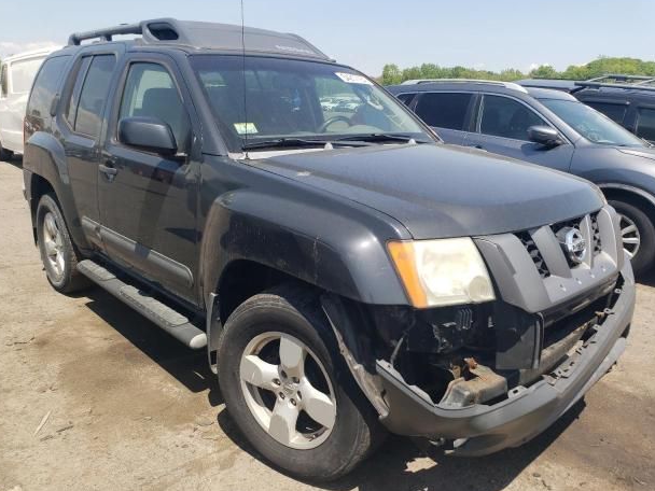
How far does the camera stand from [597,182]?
18.9 ft

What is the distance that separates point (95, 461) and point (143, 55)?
2324 mm

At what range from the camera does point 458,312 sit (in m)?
2.15

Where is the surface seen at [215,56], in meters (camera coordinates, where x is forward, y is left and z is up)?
(3.36, 0.63, 1.06)

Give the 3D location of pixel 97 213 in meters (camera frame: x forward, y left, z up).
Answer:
(3.99, 1.53, 0.21)

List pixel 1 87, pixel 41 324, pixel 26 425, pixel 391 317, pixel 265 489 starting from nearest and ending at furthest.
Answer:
pixel 391 317 < pixel 265 489 < pixel 26 425 < pixel 41 324 < pixel 1 87

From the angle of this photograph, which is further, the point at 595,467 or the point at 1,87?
the point at 1,87

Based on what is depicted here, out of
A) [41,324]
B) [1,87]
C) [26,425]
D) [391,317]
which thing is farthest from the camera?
[1,87]

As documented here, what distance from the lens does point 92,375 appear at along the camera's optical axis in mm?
3619

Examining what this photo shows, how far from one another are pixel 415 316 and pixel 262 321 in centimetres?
74

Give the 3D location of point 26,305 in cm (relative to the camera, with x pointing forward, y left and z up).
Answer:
(475, 238, -47)

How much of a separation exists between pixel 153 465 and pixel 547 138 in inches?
189

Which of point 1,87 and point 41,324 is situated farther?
point 1,87

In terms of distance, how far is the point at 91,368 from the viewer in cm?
370

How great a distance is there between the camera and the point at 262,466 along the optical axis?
2.78 meters

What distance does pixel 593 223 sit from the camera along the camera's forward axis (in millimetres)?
2795

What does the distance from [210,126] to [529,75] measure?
29.4m

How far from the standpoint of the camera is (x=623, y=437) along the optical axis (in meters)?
3.06

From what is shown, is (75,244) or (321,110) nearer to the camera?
(321,110)

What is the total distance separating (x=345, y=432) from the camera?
7.75 feet

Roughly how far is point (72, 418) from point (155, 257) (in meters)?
0.94

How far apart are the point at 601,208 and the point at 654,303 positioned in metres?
2.77

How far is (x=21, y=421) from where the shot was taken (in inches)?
123
